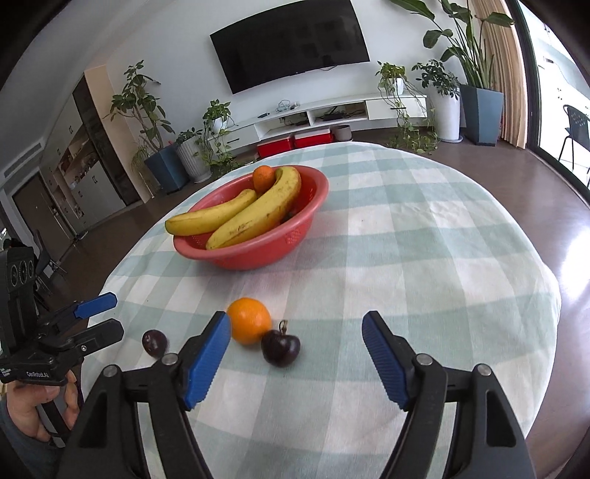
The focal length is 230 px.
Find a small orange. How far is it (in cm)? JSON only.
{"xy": [264, 177], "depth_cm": 28.8}
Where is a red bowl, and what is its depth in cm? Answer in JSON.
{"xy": [258, 260], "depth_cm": 22.4}
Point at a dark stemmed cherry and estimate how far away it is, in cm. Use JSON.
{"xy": [280, 348], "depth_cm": 15.3}
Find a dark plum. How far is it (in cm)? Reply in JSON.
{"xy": [154, 342], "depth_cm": 18.5}
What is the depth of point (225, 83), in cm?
168.7
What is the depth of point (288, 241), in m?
0.222
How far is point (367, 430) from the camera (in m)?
0.108
